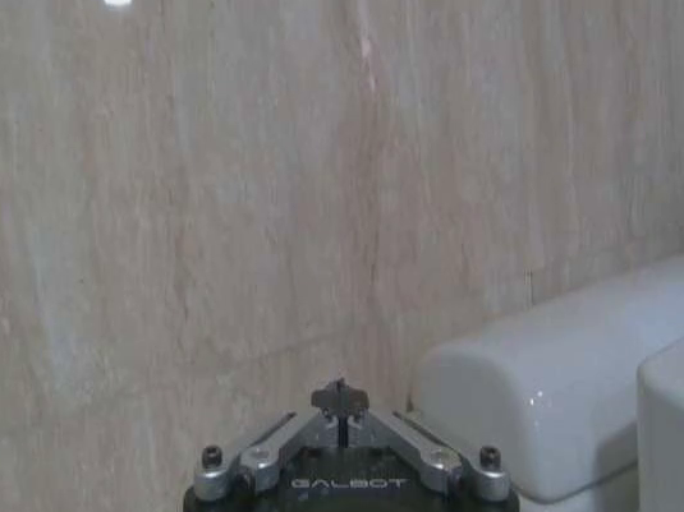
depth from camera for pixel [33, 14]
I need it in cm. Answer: 29 cm.
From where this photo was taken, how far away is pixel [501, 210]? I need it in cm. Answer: 47 cm.
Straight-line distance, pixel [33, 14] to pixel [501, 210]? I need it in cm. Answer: 45 cm.
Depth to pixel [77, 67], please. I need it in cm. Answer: 30 cm.
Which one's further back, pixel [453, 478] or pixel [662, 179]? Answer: Pixel [662, 179].
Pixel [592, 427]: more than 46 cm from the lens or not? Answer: No.
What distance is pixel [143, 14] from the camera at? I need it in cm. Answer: 32 cm.
